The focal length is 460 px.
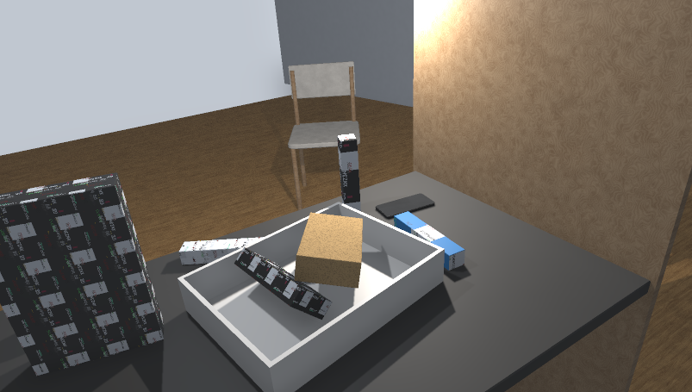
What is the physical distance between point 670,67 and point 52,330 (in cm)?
106.7

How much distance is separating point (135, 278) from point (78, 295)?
0.280 ft

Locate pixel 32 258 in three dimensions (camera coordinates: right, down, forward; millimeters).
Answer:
(-459, 92, 662)

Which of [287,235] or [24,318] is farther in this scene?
[287,235]

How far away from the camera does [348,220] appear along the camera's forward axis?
951 mm

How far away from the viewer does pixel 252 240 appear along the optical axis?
3.315 ft

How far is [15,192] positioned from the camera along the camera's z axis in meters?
0.663

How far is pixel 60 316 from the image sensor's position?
712 mm

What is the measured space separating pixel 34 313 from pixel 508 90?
3.233 feet

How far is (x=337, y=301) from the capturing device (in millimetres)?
857

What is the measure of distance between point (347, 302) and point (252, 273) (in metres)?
0.184

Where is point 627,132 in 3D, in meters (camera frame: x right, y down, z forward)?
(0.503, -0.114, 0.819)

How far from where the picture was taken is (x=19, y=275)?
66.4cm

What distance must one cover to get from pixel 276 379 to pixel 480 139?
75.6 centimetres

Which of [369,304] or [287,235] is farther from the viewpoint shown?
[287,235]

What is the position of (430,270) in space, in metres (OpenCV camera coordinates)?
(0.158, 0.140, 0.853)

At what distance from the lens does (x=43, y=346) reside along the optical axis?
0.722 meters

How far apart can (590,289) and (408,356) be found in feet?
1.248

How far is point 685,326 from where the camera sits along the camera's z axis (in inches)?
73.06

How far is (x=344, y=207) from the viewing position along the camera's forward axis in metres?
1.045
